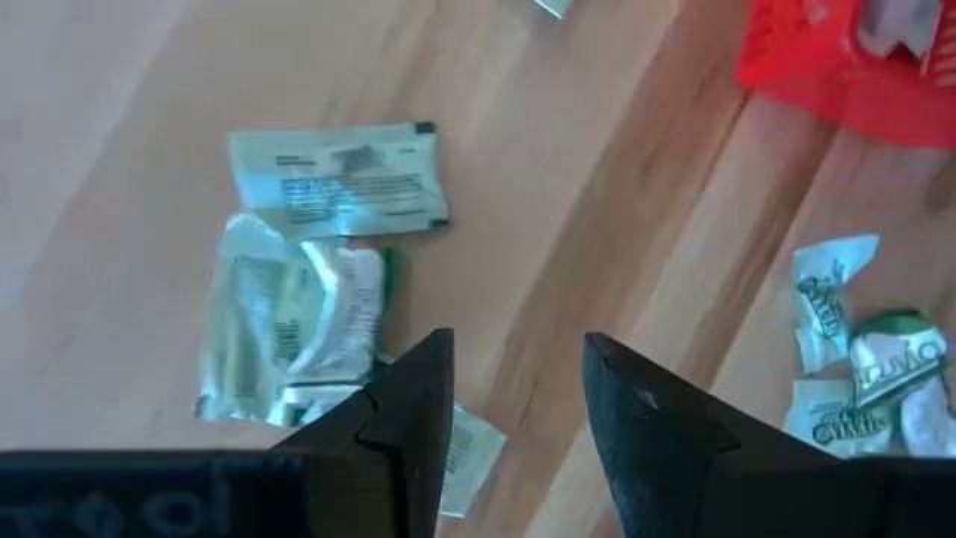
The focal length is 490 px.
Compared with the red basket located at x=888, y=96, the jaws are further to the left in the image.
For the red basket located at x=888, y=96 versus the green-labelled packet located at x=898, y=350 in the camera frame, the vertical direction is up.
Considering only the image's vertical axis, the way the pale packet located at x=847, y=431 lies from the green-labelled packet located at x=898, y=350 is down.
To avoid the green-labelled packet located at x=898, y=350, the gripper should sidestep left.
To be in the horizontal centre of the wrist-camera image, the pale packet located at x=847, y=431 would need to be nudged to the left.
